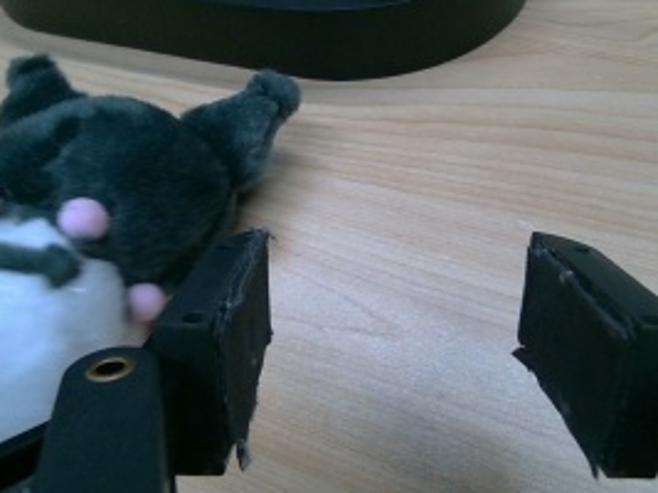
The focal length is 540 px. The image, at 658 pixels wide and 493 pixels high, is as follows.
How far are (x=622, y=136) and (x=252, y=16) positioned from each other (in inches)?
5.51

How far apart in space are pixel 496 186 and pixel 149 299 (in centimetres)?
11.0

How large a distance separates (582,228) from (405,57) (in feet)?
0.311

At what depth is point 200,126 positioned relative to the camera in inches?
6.23

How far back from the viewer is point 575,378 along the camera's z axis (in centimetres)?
8.0

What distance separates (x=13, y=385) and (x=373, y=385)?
79mm

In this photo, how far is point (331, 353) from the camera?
143 millimetres

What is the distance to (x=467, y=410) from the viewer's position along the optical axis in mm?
129

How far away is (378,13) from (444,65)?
1.46 inches

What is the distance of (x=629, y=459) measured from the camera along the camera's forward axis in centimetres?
7.2

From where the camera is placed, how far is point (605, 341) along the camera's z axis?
0.236ft

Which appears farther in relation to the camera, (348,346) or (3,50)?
(3,50)

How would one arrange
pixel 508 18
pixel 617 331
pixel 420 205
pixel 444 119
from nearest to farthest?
pixel 617 331 → pixel 420 205 → pixel 444 119 → pixel 508 18

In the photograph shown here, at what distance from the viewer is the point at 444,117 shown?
0.192 m

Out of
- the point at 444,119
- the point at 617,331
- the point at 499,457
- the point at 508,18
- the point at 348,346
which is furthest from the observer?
the point at 508,18

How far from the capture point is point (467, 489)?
0.387 ft

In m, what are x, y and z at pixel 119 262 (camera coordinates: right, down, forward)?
(-0.046, 0.004, 0.119)

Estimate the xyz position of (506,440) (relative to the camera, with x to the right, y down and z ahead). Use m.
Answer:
(0.042, 0.045, 0.123)

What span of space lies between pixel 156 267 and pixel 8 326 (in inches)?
1.25

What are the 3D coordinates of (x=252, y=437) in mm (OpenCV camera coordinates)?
(-19, 47, 133)

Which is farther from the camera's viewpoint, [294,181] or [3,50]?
[3,50]

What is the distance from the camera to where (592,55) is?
0.202 meters

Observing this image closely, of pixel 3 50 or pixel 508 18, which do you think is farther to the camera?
pixel 3 50
